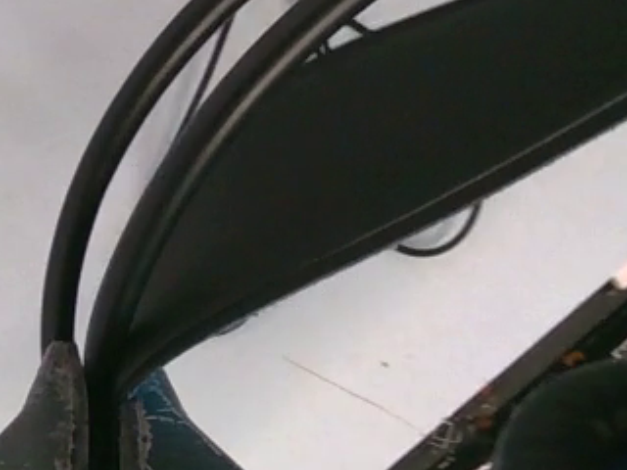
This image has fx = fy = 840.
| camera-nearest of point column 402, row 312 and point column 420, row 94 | point column 420, row 94 |
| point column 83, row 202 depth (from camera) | 141 millimeters |
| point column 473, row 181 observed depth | 126 millimeters |
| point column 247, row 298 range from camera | 118 millimeters |
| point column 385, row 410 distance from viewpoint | 415 millimeters |
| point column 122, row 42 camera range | 381 millimeters |
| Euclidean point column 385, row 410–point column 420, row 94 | 299 millimeters |
